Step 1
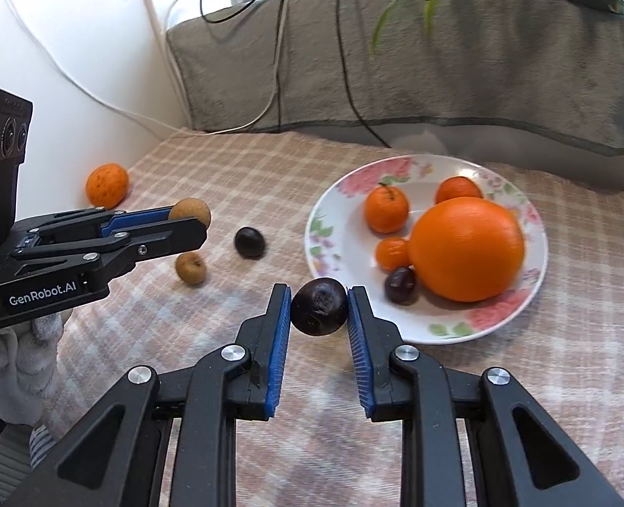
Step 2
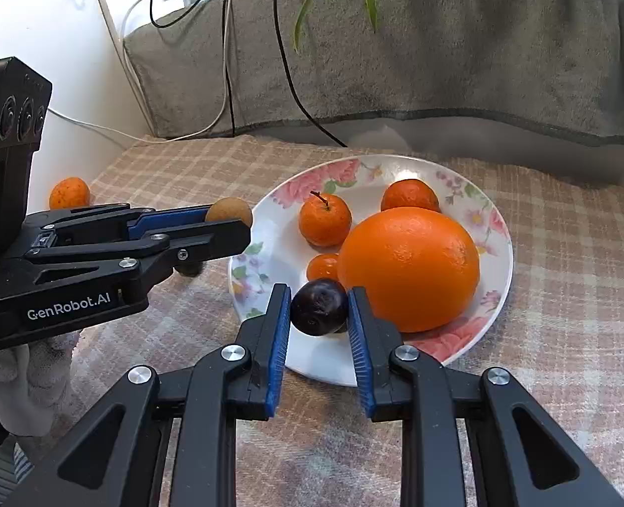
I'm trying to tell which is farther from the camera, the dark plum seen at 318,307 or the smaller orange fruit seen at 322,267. The smaller orange fruit is more distant.
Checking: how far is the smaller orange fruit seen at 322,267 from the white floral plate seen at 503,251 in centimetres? About 11.1cm, straight-line.
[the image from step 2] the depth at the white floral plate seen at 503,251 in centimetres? I'd say 15.5cm.
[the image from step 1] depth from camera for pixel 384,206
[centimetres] It's 22.5cm away.
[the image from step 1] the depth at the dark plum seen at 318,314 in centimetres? Around 11.3cm.
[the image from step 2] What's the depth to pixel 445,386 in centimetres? Maybe 6.6cm.
